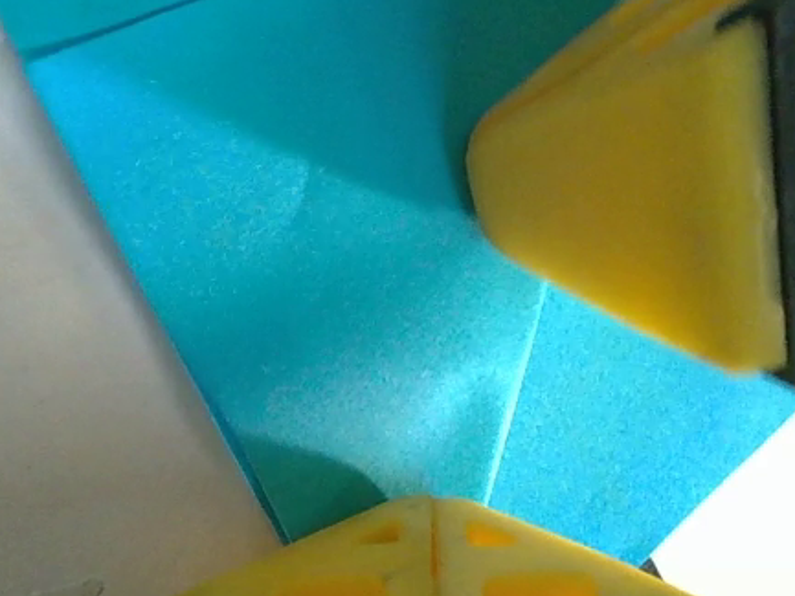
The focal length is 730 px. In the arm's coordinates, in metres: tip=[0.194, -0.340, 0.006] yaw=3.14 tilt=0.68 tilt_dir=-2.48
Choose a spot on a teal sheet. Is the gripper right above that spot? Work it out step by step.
Teal sheet: pixel (265, 131)
Where the gripper would land: (420, 534)
Error right in the picture ≈ -0.021 m
Error up in the picture ≈ 0.050 m
Picture right, in the arm's axes = (cos(yaw), sin(yaw)) = (cos(3.14), sin(3.14)) = (-1.000, 0.002)
Picture up, in the arm's axes = (-sin(yaw), cos(yaw)) = (-0.002, -1.000)
Move = error right × picture right + error up × picture up = -0.021 × (-1.000, 0.002) + 0.050 × (-0.002, -1.000) = (0.021, -0.050) m
New position = tip + move = (0.194, -0.340) + (0.021, -0.050) = (0.215, -0.390) m
Distance to move = √(0.021² + (-0.050)²) = 0.054 m
Lined up (within 0.02 m)? 0.054 ≥ 0.02, so no
